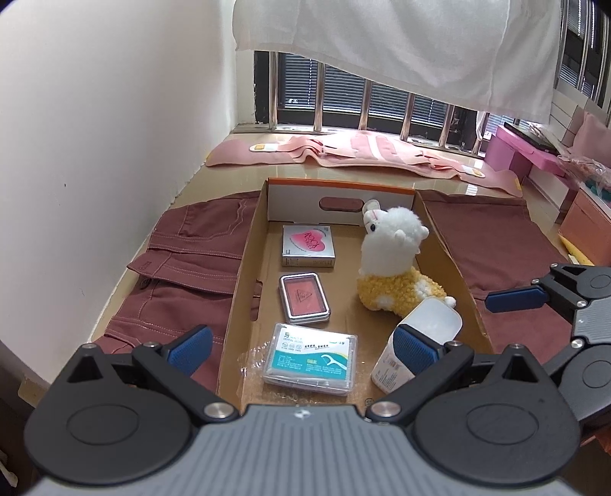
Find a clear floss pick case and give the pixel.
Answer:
(311,357)

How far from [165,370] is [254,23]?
2.403ft

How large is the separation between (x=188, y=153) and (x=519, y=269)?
67.2 centimetres

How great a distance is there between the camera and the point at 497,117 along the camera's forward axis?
0.736 m

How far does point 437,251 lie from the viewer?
335 millimetres

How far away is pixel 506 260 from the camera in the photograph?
0.406m

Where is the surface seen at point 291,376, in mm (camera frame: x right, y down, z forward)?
(-11, 104, 236)

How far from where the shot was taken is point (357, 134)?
744mm

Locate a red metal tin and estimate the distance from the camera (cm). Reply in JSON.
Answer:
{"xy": [304, 298], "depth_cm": 31.7}

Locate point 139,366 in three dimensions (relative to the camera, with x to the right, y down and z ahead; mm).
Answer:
(-54, 35, 77)

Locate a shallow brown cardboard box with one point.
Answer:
[244, 282]

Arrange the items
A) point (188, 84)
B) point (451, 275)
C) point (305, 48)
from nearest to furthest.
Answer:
point (451, 275)
point (188, 84)
point (305, 48)

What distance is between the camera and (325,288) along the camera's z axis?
1.134 ft

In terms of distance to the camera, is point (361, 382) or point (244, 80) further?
point (244, 80)

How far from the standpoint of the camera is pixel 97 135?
10.01 inches

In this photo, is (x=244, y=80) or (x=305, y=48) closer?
(x=305, y=48)

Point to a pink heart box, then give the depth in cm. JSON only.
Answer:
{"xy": [308, 250], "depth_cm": 36.8}

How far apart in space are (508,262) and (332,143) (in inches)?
20.22

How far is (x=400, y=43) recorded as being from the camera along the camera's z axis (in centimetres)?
54.7

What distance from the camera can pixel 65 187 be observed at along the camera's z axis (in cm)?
21.9

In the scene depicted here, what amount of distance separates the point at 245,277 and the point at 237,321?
0.175 feet
